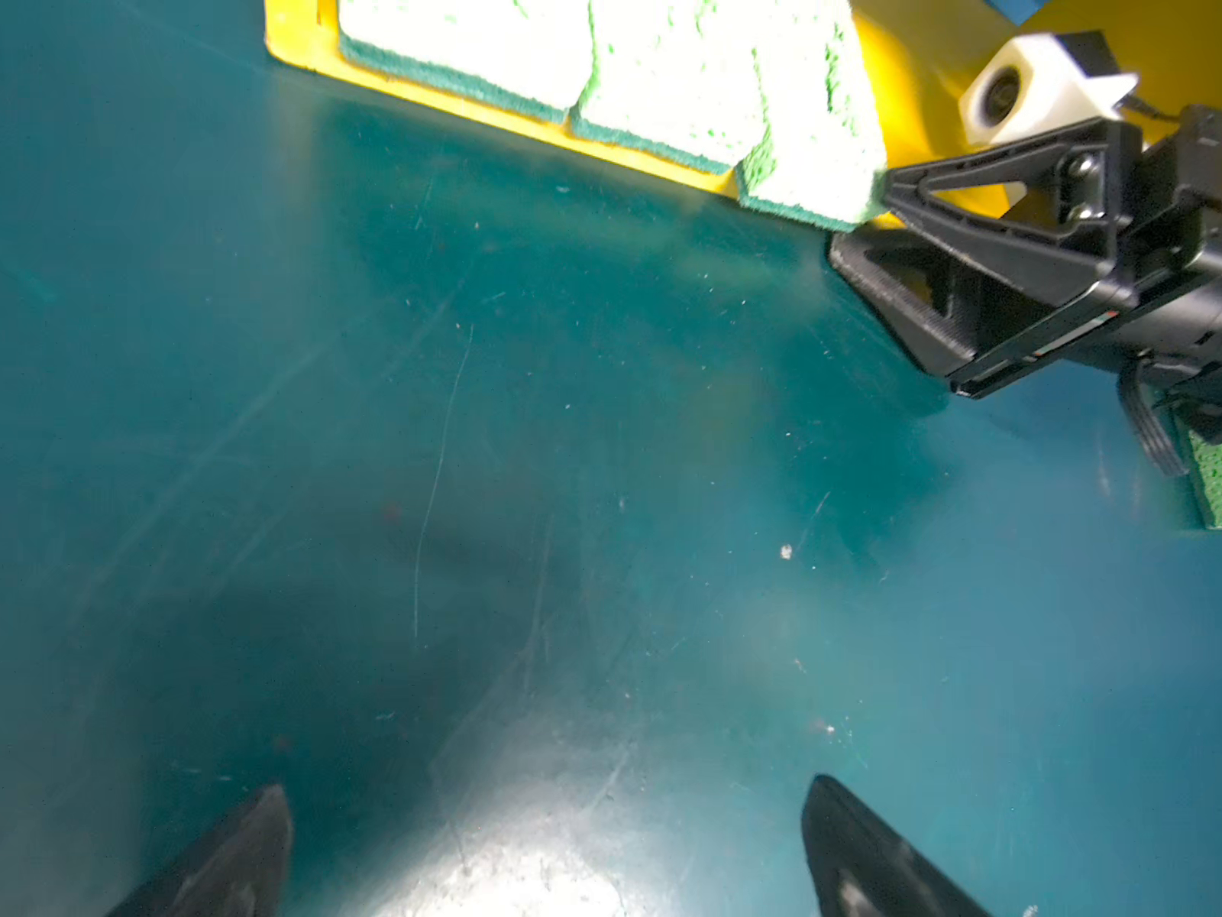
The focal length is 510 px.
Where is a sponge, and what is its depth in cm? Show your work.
Pixel: (506, 52)
Edge pixels: (351, 61), (591, 61)
Span in pixels = 591 - 351 = 240 px
Physical span ≈ 6.8 cm
Distance = focal length · physical span / span in pixels = 510 · 6.8 / 240 = 14.4 cm
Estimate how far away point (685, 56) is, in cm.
17.0
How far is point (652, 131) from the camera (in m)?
0.174
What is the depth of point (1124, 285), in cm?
17.1
